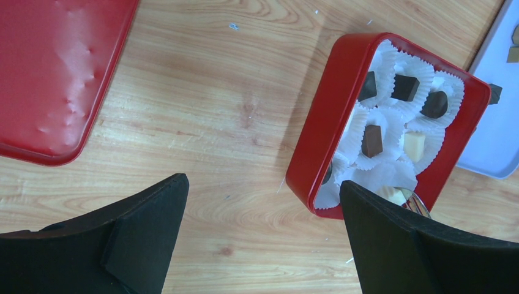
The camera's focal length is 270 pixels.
Operator: From the wrist camera, does the red box @ 355,46 show up left or right of the gripper?
Robot: right
Operator: Can you tell me the distance from the gripper's fingers to the red lid @ 63,36? [centimeters]
Robot: 18.5 centimeters
Operator: How far should I advance the hand so its fingertips are level with the red box @ 355,46? [centimeters]
Robot: 14.5 centimeters
